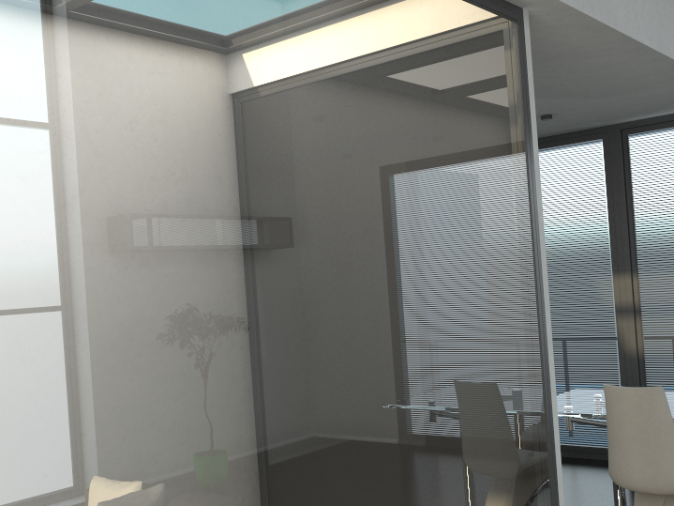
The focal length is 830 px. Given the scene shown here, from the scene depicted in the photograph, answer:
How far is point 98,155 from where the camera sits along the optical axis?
185cm

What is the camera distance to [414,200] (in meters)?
2.83

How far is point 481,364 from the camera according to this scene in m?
3.10

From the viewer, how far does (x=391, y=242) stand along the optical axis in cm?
270

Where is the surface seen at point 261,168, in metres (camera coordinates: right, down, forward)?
(-0.21, -0.23, 2.25)

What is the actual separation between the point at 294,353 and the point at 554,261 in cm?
513

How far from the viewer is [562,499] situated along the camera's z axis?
3.54 metres

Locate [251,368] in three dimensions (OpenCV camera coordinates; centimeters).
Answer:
(-22, 30, 216)

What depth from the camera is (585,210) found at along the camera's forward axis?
6.88 meters

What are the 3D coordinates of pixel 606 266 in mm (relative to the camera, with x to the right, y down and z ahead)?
(2181, 108, 6765)

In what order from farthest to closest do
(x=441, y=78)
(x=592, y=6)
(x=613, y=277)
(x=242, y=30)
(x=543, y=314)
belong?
(x=613, y=277)
(x=592, y=6)
(x=543, y=314)
(x=441, y=78)
(x=242, y=30)

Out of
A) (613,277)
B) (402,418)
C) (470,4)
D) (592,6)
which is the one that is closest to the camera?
(402,418)

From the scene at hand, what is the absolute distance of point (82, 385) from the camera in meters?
1.76

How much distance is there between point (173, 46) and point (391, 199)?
95cm

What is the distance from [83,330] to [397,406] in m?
1.20

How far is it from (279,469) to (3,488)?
0.80 meters

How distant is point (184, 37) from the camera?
6.81 ft

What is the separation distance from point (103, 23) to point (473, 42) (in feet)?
5.70

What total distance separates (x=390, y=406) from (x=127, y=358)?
103 centimetres

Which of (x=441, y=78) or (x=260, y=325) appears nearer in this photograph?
(x=260, y=325)

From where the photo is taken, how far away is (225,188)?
214 cm

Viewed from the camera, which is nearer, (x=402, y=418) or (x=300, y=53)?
(x=300, y=53)

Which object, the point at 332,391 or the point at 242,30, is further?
the point at 332,391
